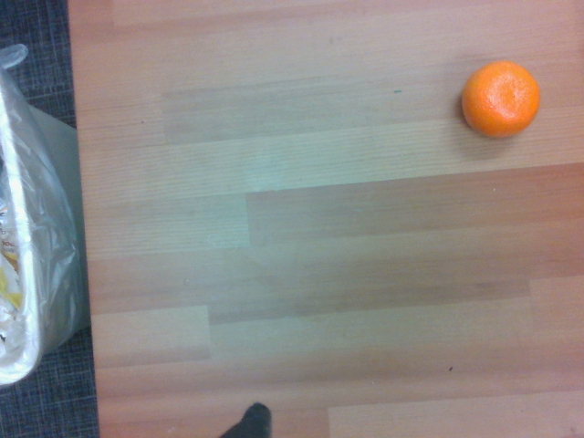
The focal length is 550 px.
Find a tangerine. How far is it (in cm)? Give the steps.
Location: (501, 99)
Edge pixels: (466, 82), (535, 116)
Size in pixels = sqrt((535 - 466)^2 + (116 - 82)^2) = 77 px
Physical size ≈ 5.3 cm
Distance from the camera = focal length * physical size / size in pixels = 550 * 5.3 / 77 = 37.9 cm
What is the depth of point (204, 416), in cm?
42.8
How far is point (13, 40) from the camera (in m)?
1.160
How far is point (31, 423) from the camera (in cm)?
112.4
